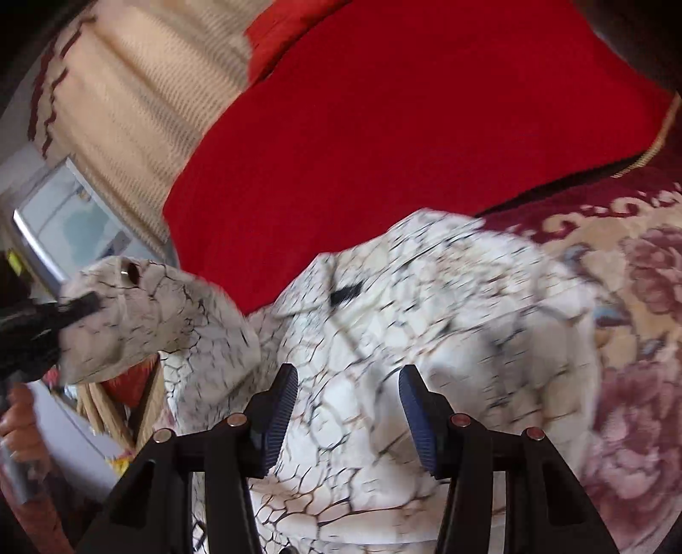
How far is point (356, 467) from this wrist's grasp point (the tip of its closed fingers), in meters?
0.074

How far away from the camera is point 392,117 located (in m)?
0.335

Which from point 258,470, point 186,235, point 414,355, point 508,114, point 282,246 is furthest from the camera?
point 186,235

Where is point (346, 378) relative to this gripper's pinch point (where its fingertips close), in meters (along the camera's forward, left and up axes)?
(0.073, 0.000, -0.026)

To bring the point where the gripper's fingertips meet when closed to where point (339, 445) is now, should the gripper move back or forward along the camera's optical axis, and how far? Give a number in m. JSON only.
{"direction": "forward", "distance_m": 0.039}

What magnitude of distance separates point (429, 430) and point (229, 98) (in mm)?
985

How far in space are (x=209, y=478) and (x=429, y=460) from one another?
64mm

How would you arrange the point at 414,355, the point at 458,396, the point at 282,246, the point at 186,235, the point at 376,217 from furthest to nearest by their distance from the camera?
1. the point at 186,235
2. the point at 282,246
3. the point at 376,217
4. the point at 414,355
5. the point at 458,396

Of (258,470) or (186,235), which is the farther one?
(186,235)

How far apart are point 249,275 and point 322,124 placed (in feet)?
1.199

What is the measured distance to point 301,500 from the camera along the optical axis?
159 mm

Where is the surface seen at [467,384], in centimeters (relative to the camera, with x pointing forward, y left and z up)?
(12.7, -6.6, -4.6)

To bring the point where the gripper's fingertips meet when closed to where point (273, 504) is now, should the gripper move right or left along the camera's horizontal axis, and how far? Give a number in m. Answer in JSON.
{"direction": "left", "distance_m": 0.064}

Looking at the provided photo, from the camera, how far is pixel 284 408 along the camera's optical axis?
9.3 centimetres

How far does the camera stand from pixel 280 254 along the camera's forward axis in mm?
514

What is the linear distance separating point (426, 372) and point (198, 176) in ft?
2.588

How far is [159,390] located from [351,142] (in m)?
0.896

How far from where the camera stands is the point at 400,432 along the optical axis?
139mm

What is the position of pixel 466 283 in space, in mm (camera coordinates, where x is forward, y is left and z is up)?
(166, -83, 11)

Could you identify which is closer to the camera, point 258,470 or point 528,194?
point 258,470

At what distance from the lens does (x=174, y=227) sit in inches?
30.41

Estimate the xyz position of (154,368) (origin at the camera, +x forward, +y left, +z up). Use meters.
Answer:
(0.728, 0.677, -0.243)

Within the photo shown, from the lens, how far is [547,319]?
0.105 m

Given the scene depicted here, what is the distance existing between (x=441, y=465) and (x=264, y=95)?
2.169ft

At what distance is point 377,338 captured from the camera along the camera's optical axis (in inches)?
7.99

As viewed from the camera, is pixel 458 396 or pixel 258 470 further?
pixel 458 396

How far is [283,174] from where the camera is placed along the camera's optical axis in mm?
471
